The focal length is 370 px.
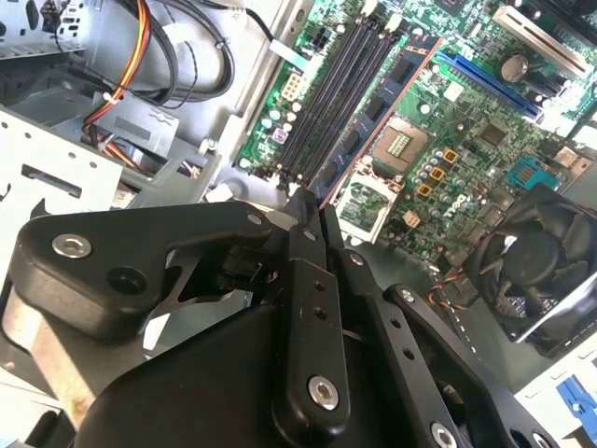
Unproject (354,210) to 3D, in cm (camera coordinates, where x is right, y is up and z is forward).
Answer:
(5.4, 1.2, 35.1)

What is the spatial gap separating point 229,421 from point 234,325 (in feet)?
0.07

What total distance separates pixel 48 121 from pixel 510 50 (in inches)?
13.39

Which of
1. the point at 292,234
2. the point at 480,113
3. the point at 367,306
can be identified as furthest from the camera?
the point at 480,113

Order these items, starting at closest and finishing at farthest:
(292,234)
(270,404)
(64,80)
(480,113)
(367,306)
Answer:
(270,404), (367,306), (292,234), (64,80), (480,113)

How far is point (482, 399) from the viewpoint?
0.08 meters

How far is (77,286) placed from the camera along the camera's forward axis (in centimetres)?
6.3

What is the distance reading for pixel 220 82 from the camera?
30.8 centimetres

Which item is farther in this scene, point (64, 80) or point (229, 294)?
point (64, 80)

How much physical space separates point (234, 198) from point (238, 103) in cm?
8.9

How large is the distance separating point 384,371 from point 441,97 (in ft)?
0.92

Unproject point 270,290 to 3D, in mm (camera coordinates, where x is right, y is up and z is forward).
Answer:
(-8, -19, 102)

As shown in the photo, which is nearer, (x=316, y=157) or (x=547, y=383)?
(x=547, y=383)

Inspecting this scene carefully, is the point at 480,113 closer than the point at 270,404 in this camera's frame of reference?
No

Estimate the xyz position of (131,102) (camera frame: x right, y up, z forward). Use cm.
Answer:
(-11.9, 8.7, 26.2)

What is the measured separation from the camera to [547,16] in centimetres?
26.9

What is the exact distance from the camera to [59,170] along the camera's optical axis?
7.06 inches

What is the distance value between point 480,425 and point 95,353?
0.265ft

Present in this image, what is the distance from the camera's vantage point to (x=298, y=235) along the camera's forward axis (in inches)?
4.50

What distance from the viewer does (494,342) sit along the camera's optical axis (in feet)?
0.94

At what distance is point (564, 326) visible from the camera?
235 mm

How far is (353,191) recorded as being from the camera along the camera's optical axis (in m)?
0.34

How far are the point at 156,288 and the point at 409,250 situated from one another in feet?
1.10
